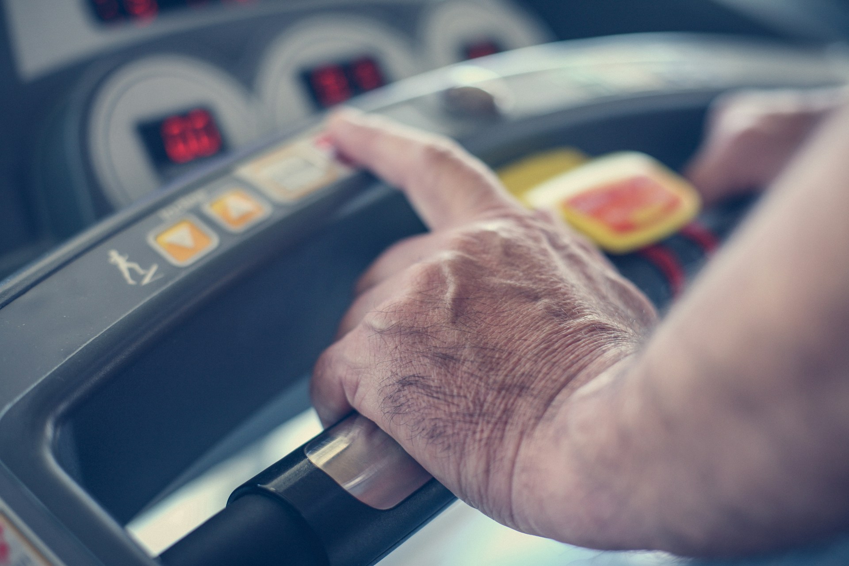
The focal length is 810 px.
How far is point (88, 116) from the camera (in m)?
0.387
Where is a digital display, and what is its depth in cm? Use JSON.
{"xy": [181, 139], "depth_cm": 41.1}
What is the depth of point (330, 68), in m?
0.470
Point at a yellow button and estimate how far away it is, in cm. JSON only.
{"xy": [620, 201], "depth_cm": 36.8}
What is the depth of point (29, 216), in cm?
40.5
